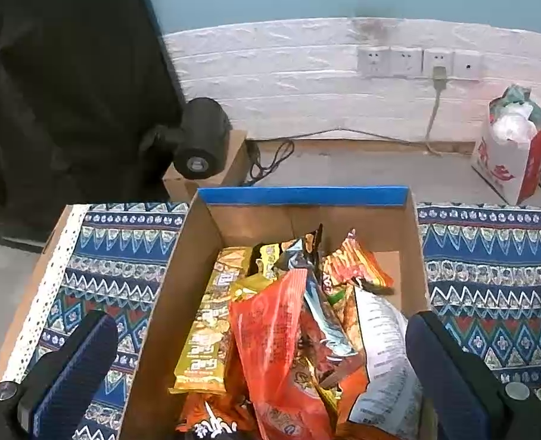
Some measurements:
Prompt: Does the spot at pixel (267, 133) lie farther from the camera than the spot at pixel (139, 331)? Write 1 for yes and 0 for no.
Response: 1

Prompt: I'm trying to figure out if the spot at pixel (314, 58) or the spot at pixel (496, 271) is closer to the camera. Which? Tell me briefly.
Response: It's the spot at pixel (496, 271).

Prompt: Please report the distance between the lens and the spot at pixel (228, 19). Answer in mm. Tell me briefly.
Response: That's 804 mm.

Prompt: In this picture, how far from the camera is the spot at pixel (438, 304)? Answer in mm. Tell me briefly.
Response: The camera is 352 mm from the spot at pixel (438, 304).

